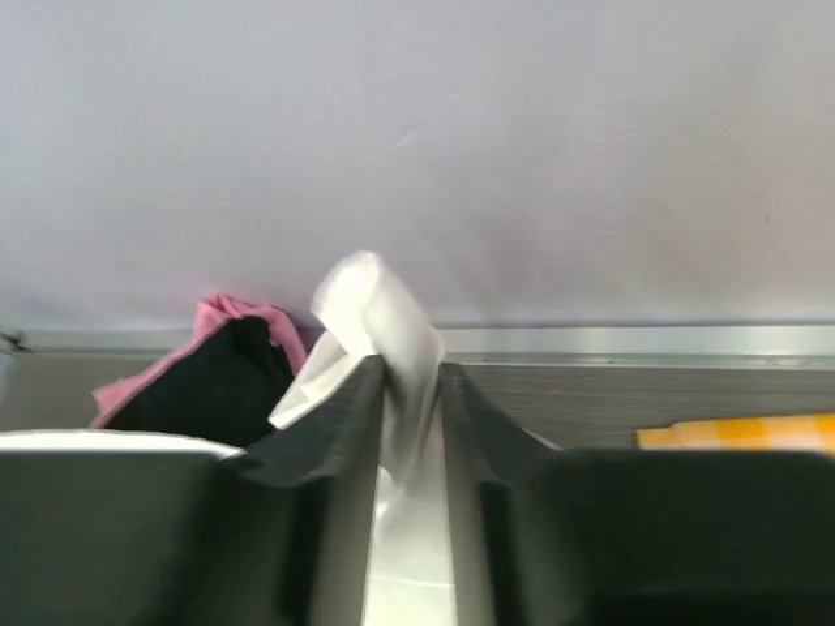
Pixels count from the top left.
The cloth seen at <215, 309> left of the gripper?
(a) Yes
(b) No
a
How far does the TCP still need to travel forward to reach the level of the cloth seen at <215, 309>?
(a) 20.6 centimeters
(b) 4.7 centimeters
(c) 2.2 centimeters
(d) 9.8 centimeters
a
